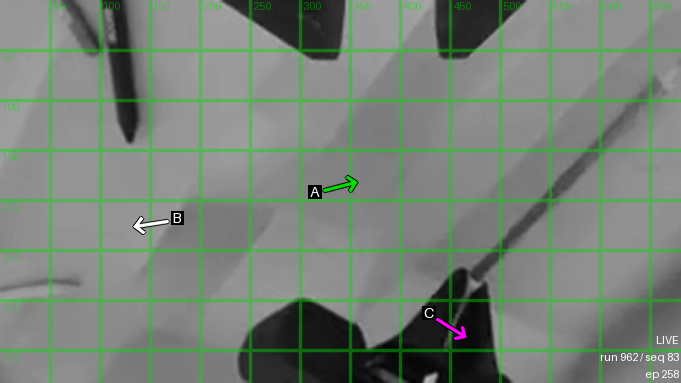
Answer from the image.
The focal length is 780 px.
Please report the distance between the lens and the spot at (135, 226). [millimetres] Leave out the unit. 485
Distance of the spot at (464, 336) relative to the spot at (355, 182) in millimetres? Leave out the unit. 108
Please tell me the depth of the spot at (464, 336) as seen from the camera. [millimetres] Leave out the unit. 404
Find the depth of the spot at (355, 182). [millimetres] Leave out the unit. 451
